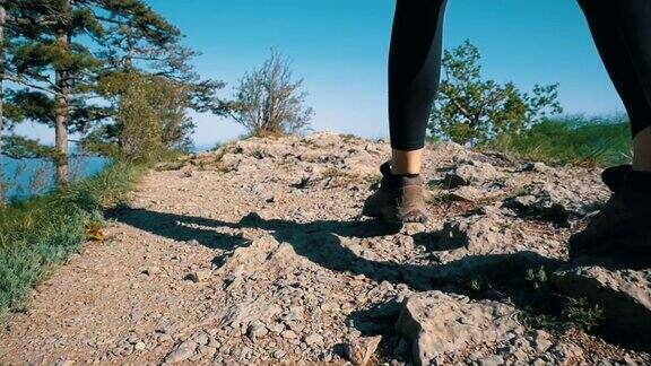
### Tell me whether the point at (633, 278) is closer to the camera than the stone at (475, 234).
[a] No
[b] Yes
[b]

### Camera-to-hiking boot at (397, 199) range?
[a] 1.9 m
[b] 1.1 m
[a]

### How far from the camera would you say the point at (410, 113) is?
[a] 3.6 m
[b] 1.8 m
[b]

